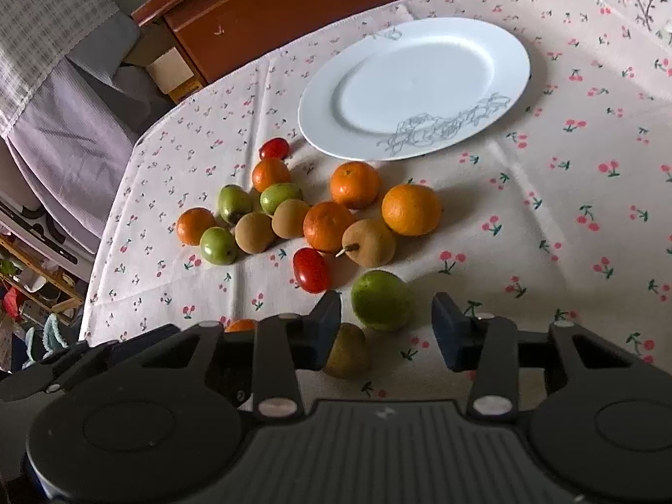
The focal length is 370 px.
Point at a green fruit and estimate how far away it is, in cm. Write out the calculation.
Pixel: (382, 299)
Opposite edges: (350, 301), (414, 301)
Size in pixels = 414 - 350 = 64 px
True size ≈ 3.0 cm
Distance = focal length · true size / size in pixels = 370 · 3.0 / 64 = 17.3 cm
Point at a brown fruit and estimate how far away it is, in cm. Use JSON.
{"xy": [348, 350], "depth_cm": 16.4}
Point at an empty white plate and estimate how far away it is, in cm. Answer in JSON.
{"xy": [311, 119], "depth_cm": 30.3}
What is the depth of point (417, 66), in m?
0.318
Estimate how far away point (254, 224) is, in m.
0.237
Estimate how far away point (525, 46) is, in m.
0.297
